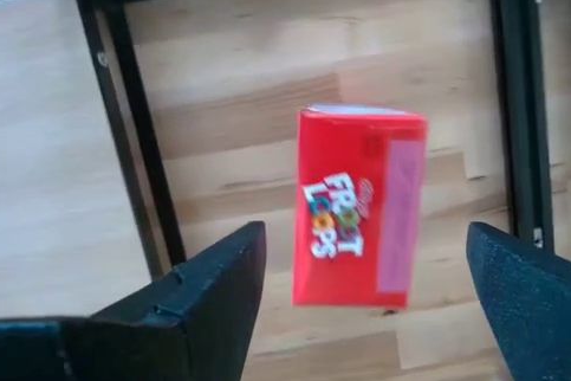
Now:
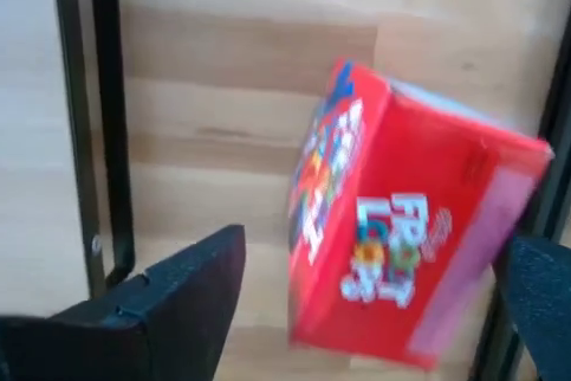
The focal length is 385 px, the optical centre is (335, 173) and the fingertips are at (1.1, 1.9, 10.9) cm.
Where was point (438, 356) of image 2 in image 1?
[406, 293]
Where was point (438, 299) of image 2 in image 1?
[385, 245]
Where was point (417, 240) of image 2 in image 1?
[352, 204]
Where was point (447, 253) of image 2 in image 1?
[377, 208]
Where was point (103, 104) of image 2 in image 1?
[151, 186]
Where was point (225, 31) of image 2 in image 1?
[226, 108]
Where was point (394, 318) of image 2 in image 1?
[356, 266]
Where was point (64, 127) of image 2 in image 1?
[126, 204]
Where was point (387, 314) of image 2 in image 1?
[350, 263]
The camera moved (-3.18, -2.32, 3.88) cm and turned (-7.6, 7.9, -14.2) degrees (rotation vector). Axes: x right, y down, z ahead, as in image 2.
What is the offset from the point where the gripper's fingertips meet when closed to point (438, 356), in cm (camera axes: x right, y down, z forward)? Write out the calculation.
Same point in image 1: (406, 293)
Lens distortion: small
With the camera's turn undone = (406, 293) rotated by (7.6, -7.9, 14.2) degrees = (327, 245)
Shift in x = 327 - 438 = -111 px
Pixels from centre = 327 - 335 = -8 px
Depth = (focal length * move right - pixels from centre * move ahead) / shift = (385 * (-3.18) - (-8) * 3.88) / (-111) = (-1224.3 - (-31.04)) / (-111) = -1193.26 / (-111) = 10.8 cm
Right of the camera = (x - centre x) * depth / focal length = (438 - 335) * 10.8 / 385 = 2.9 cm
Down from the camera = (y - centre y) * depth / focal length = (356 - 173) * 10.8 / 385 = 5.1 cm
Offset = (right, down, depth) - fingertips = (2.9, 5.1, 10.8) - (1.1, 1.9, 10.9) = (1.8, 3.2, -0.1) cm
Would the fingertips close on that exact spot? no
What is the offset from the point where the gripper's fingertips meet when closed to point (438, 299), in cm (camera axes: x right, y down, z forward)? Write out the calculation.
Same point in image 1: (385, 245)
Lens distortion: small
With the camera's turn undone = (385, 245) rotated by (7.6, -7.9, 14.2) degrees = (319, 197)
Shift in x = 319 - 438 = -119 px
Pixels from centre = 319 - 335 = -16 px
Depth = (focal length * move right - pixels from centre * move ahead) / shift = (385 * (-3.18) - (-16) * 3.88) / (-119) = (-1224.3 - (-62.08)) / (-119) = -1162.22 / (-119) = 9.8 cm
Right of the camera = (x - centre x) * depth / focal length = (438 - 335) * 9.8 / 385 = 2.6 cm
Down from the camera = (y - centre y) * depth / focal length = (299 - 173) * 9.8 / 385 = 3.2 cm
Offset = (right, down, depth) - fingertips = (2.6, 3.2, 9.8) - (1.1, 1.9, 10.9) = (1.5, 1.3, -1.1) cm
Would the fingertips close on that exact spot? yes
